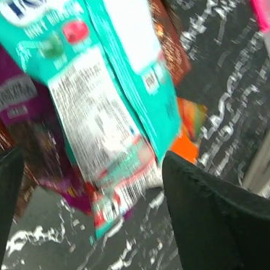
Input: gripper pushed 70 mm where it points... still short of the teal packet located at (86,67)? (yes/no)
Output: no
Input: Q: lateral offset of the teal packet located at (86,67) from the end effector's fingertips. (Unit: millimeters)
Output: left by 3 mm
